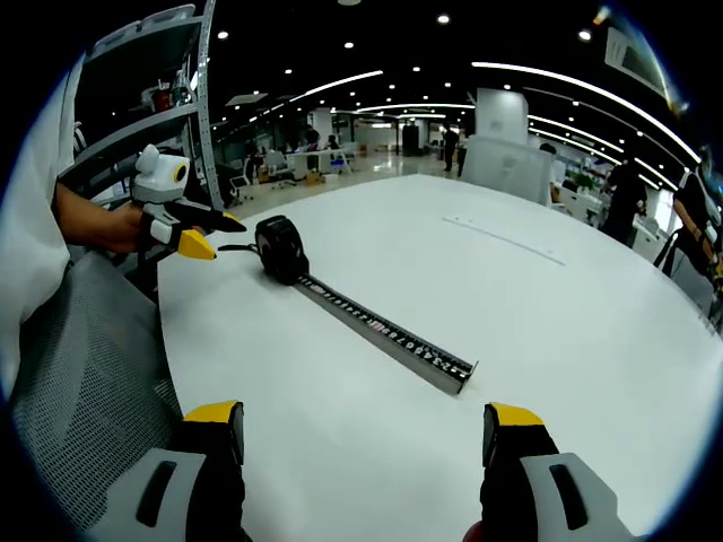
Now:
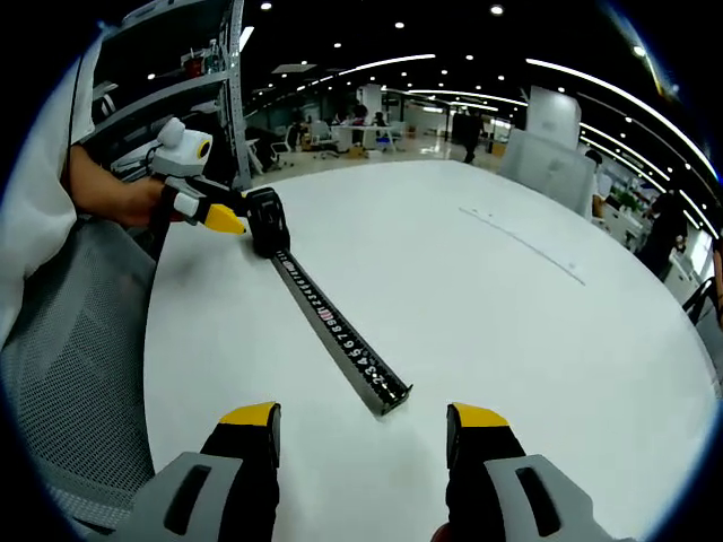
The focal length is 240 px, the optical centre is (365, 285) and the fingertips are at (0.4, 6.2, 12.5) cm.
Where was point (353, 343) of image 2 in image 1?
[413, 344]
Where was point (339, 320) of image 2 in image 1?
[391, 327]
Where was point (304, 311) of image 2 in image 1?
[353, 328]
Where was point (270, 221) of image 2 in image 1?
[291, 249]
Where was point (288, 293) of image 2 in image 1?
[327, 314]
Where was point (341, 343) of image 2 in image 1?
[403, 347]
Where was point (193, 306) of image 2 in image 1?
[215, 340]
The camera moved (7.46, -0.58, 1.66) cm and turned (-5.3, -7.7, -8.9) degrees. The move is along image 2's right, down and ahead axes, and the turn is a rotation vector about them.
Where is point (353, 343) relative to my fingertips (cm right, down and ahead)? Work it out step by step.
Same point in image 1: (413, 344)
Lens distortion: small
Without the rotation = (413, 344) rotated by (5.3, 7.7, 8.9) degrees = (438, 332)
Shift in x = 438 - 353 = 85 px
Pixels from centre = 438 - 365 = 73 px
Depth = (focal length * move right - pixels from centre * move ahead) / shift = (240 * 7.46 - 73 * 1.66) / 85 = (1790.4 - 121.18) / 85 = 1669.22 / 85 = 19.6 cm
Right of the camera ~ -1.0 cm
Down from the camera ~ 4.9 cm
Offset = (right, down, depth) - fingertips = (-1.0, 4.9, 19.6) - (0.4, 6.2, 12.5) = (-1.4, -1.3, 7.1) cm
Is that point where the fingertips would close? no
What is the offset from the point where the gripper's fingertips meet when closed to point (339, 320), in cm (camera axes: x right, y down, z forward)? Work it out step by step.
Same point in image 1: (391, 327)
Lens distortion: small
Without the rotation = (391, 327) rotated by (5.3, 7.7, 8.9) degrees = (418, 311)
Shift in x = 418 - 339 = 79 px
Pixels from centre = 418 - 365 = 53 px
Depth = (focal length * move right - pixels from centre * move ahead) / shift = (240 * 7.46 - 53 * 1.66) / 79 = (1790.4 - 87.98) / 79 = 1702.42 / 79 = 21.5 cm
Right of the camera = (x - centre x) * depth / focal length = (339 - 365) * 21.5 / 240 = -2.3 cm
Down from the camera = (y - centre y) * depth / focal length = (320 - 285) * 21.5 / 240 = 3.1 cm
Offset = (right, down, depth) - fingertips = (-2.3, 3.1, 21.5) - (0.4, 6.2, 12.5) = (-2.7, -3.1, 9.0) cm
Is that point where the fingertips would close? no
